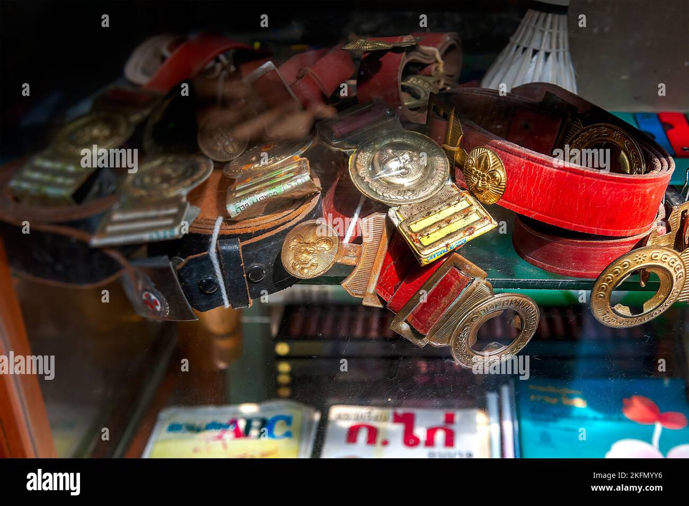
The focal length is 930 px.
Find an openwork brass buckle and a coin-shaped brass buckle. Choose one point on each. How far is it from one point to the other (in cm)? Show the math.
Openwork brass buckle: at (468, 317), depth ≈ 42.5 cm
Coin-shaped brass buckle: at (399, 167), depth ≈ 44.0 cm
Difference across the image ≈ 7.7 cm
Depth difference = 44.0 - 42.5 = 1.5 cm
Distance = √(difference across the image² + depth difference²) = √(7.7² + 1.5²) = 7.8 cm
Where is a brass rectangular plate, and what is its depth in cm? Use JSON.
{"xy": [144, 222], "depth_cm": 39.5}
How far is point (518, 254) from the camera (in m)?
0.456
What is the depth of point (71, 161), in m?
0.396
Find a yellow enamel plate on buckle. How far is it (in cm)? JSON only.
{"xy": [441, 222], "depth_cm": 42.2}
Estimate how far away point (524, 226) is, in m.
0.450
